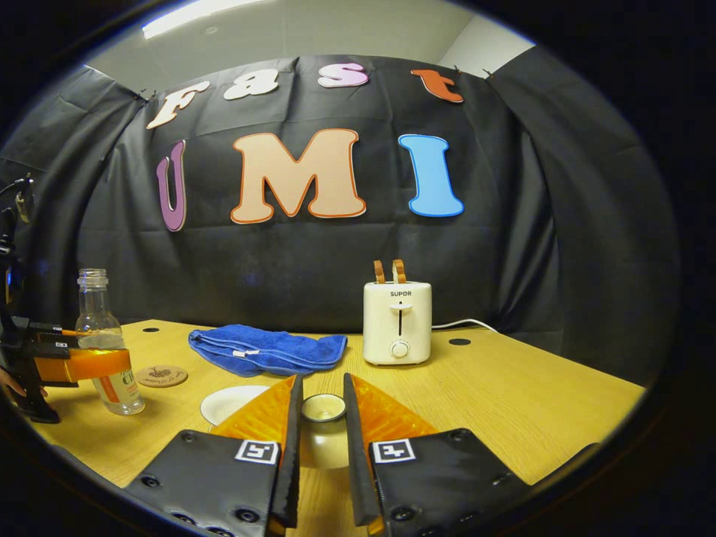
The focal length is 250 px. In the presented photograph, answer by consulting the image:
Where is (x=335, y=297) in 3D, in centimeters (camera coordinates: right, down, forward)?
(-6.4, 9.3, 68.0)

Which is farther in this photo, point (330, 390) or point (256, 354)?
point (256, 354)

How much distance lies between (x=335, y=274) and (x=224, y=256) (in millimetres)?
337

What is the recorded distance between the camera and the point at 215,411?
0.150m

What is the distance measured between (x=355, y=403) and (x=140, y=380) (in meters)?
0.379

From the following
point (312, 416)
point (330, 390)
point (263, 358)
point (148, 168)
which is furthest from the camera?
point (148, 168)

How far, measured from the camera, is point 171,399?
0.686 feet

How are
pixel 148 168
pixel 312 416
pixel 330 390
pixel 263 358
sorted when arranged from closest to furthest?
pixel 312 416 → pixel 330 390 → pixel 263 358 → pixel 148 168

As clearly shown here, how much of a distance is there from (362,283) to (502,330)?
1.663 ft

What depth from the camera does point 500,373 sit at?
0.342 metres

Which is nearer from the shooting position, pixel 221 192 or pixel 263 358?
pixel 263 358

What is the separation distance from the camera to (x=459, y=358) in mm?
452

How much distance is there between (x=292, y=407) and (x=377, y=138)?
0.787 metres

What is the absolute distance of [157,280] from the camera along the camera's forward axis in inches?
23.79

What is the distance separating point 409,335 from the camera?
0.430m

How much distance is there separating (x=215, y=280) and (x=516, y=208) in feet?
3.267

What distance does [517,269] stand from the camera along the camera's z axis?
64.0 cm

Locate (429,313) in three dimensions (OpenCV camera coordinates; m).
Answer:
(0.139, 0.096, 0.441)

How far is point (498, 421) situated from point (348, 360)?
348 mm

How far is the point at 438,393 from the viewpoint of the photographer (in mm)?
310

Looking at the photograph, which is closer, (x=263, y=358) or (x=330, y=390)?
(x=330, y=390)

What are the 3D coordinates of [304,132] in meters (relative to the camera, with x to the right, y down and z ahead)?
(-0.153, -0.495, 0.640)

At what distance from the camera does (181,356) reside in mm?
384
